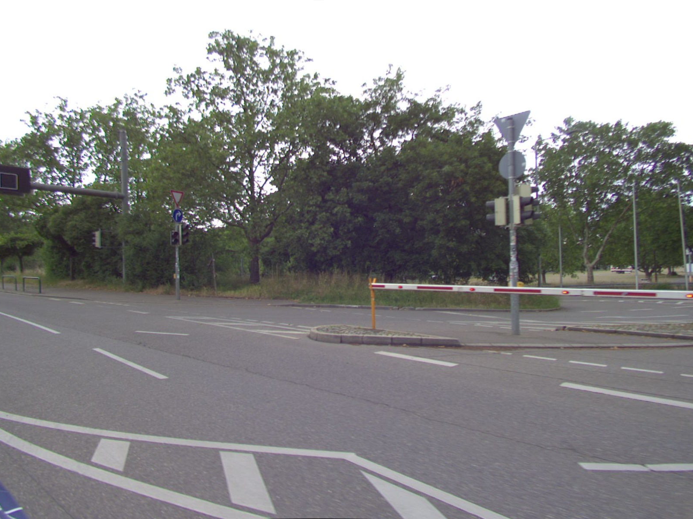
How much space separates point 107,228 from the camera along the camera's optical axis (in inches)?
986

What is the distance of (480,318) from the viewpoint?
45.9 ft

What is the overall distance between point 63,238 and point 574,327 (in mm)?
30107

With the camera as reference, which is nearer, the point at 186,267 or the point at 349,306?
the point at 349,306

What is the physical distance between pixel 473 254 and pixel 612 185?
26163 millimetres

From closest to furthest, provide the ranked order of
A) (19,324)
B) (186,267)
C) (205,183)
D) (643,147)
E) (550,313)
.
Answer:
(19,324)
(550,313)
(205,183)
(186,267)
(643,147)

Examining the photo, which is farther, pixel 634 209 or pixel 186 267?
pixel 634 209

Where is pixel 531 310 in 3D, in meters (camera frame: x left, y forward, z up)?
(-7.49, 18.10, -2.04)

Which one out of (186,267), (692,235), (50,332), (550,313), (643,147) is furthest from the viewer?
(643,147)

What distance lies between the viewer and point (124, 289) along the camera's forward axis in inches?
910

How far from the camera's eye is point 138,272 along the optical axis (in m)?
22.3

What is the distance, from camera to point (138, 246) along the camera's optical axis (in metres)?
22.1

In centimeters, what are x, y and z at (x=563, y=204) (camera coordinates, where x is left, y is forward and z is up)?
(-1821, 3754, 450)

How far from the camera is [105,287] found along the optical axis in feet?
81.9

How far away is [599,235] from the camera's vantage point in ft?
135

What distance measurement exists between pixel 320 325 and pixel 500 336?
4446 millimetres

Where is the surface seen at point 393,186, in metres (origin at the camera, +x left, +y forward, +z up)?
(-2.10, 19.78, 3.24)

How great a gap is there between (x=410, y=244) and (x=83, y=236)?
19.4 metres

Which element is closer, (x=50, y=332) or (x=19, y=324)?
(x=50, y=332)

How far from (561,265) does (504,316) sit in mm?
27725

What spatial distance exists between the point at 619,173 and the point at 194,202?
108ft

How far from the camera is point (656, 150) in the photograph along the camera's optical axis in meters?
35.3

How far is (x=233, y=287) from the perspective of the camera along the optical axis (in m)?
22.3
